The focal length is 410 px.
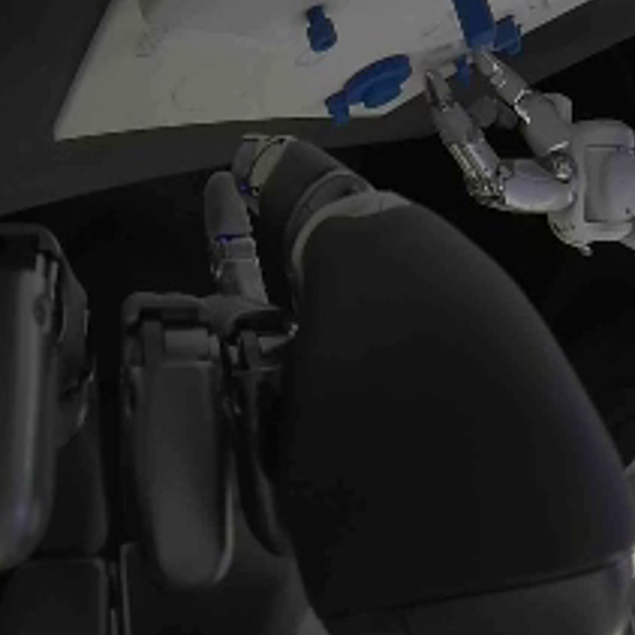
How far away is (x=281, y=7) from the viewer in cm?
14.2

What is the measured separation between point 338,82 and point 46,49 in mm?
221

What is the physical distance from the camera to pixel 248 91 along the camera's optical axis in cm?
24.5

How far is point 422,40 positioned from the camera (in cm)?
27.5

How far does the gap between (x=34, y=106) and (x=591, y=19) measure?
55.2 centimetres

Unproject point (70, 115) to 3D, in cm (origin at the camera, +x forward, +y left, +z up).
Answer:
(16.9, 12.4, 7.7)

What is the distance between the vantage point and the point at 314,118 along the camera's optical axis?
369 millimetres

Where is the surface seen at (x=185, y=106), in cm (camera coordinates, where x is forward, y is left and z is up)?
(22.2, 8.0, 10.0)

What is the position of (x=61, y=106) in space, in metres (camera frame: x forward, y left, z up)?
(0.167, 0.129, 0.080)

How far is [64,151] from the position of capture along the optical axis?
8.21 inches

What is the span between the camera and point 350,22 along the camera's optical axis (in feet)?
0.593

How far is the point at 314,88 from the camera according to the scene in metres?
0.288

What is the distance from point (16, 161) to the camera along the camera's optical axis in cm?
18.7

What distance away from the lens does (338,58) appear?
0.253 metres
